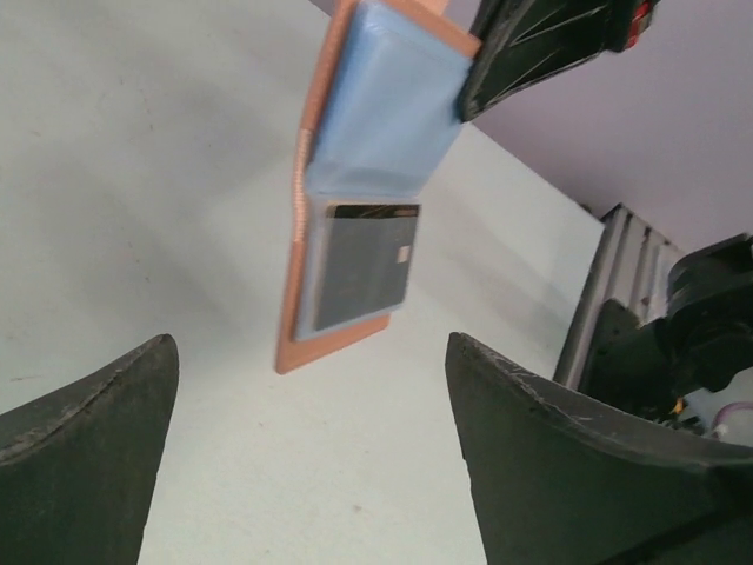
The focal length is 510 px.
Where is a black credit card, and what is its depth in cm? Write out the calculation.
Pixel: (371, 228)
Edges: (361, 317), (374, 205)
Size in pixels = sqrt((374 - 361)^2 + (317 - 205)^2) = 113 px
True size ≈ 5.4 cm
Depth = focal length * true size / size in pixels = 510 * 5.4 / 113 = 24.4 cm
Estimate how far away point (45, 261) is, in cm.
31.8
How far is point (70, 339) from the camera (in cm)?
29.6
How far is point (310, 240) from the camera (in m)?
0.200
